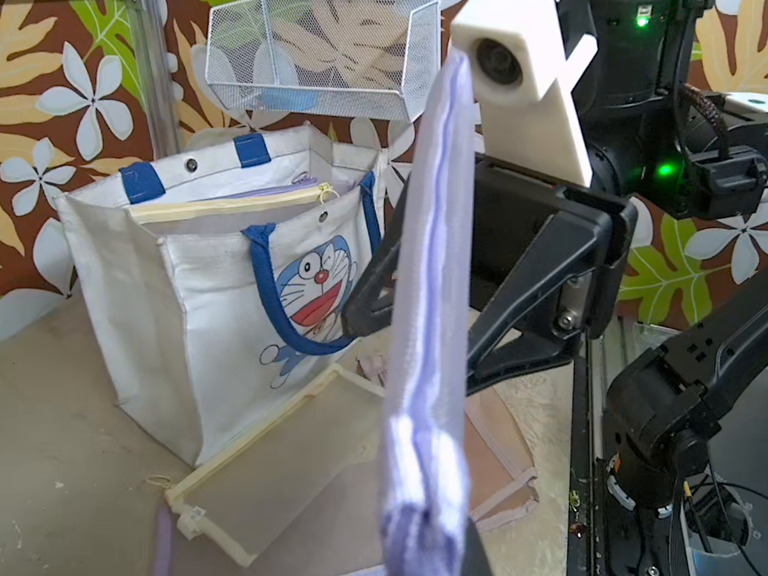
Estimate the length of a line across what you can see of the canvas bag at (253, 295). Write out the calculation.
True span: about 29.3 cm
Edge pixels: (210, 146), (285, 403)
Span in pixels = sqrt((285 - 210)^2 + (403 - 146)^2) = 268 px
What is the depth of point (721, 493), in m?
0.51
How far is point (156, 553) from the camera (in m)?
0.42
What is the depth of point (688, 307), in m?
0.73
